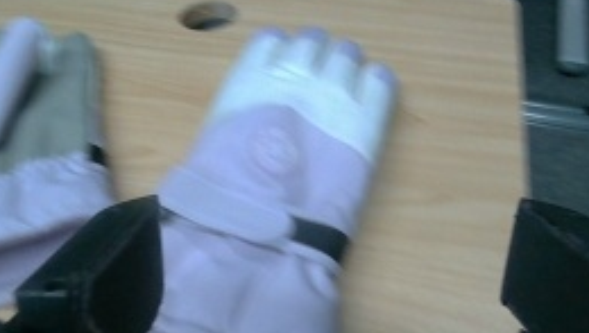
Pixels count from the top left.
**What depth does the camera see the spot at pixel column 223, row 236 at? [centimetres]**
The depth is 22.5 cm.

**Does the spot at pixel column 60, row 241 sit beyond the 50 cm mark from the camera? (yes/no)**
no

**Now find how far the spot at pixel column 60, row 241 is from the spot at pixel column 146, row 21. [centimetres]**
Close to 24.9 cm.

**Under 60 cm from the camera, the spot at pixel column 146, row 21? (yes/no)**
yes

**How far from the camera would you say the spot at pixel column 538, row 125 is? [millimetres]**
Depth: 1163 mm.

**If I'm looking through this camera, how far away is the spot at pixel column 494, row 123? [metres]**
Maybe 0.319 m.

